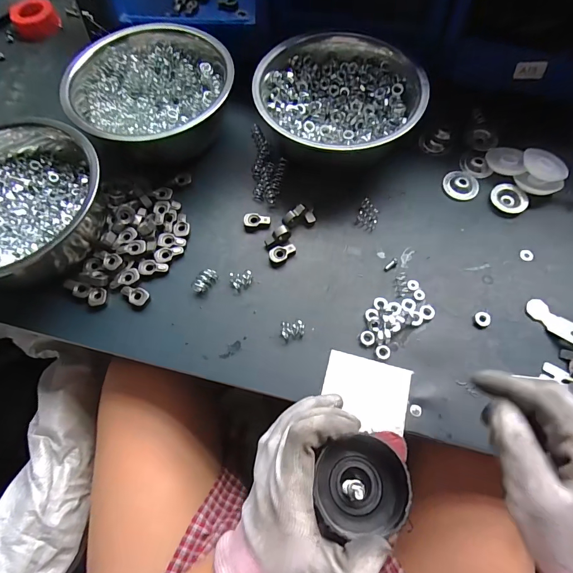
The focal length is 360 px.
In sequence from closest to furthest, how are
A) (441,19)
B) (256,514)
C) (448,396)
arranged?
(256,514)
(448,396)
(441,19)

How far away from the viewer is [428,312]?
350 mm

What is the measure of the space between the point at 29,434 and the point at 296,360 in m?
0.316

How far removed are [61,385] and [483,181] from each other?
545 mm

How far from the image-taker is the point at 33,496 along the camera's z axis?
37.2 centimetres

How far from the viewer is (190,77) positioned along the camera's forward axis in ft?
1.434

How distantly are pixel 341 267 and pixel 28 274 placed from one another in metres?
0.315

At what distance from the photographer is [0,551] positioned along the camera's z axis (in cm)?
35.1

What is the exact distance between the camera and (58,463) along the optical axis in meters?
0.403

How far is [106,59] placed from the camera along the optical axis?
0.416 m

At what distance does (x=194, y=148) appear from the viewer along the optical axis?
16.71 inches

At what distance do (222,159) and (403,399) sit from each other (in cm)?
32.8

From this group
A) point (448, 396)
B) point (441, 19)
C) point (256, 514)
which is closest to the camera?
point (256, 514)

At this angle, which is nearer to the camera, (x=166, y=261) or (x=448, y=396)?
(x=448, y=396)

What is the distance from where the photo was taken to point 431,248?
38.3cm

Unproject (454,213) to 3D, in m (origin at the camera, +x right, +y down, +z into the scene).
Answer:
(0.186, -0.081, 0.400)

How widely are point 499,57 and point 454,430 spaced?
0.411 meters

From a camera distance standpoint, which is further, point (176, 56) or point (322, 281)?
point (176, 56)

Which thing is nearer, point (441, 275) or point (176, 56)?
point (441, 275)

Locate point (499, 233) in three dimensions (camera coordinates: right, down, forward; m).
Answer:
(0.229, -0.057, 0.388)

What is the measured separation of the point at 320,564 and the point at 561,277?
34.5cm

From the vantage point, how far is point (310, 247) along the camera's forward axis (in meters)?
0.389

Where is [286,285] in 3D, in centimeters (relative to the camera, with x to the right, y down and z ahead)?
(0.0, -0.1, 37.2)
